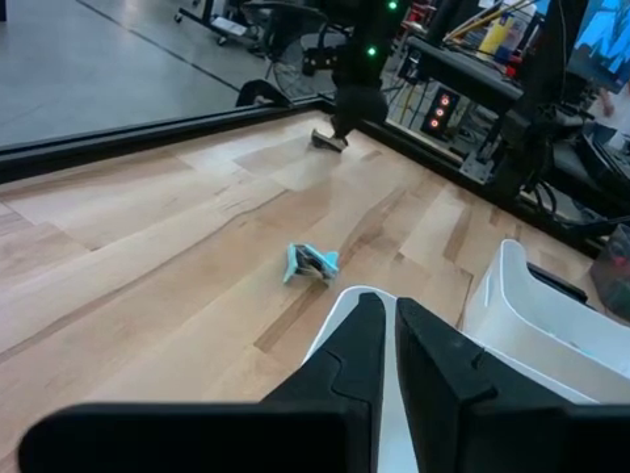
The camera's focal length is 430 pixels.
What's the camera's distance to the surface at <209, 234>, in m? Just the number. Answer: 0.363
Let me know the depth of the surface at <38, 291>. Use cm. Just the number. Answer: 27.1
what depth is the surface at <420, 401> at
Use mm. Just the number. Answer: 77
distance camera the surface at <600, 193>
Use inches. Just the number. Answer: 35.2
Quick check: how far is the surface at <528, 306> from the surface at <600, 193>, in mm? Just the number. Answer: 649
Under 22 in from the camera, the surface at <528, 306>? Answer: Yes.
